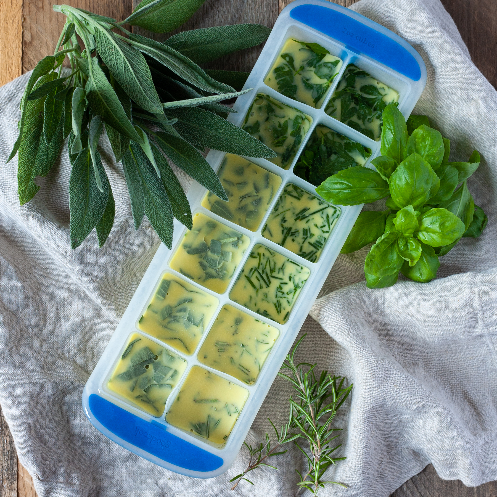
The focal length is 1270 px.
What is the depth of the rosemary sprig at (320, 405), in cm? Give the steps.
Edges: (303, 334), (328, 483)
Physical span ~ 9.8 cm
Span in the image = sqrt((328 - 303)**2 + (483 - 334)**2) = 151 px
Distance from the camera = focal length * physical span / span in the image = 1270 * 9.8 / 151 = 82.4 cm
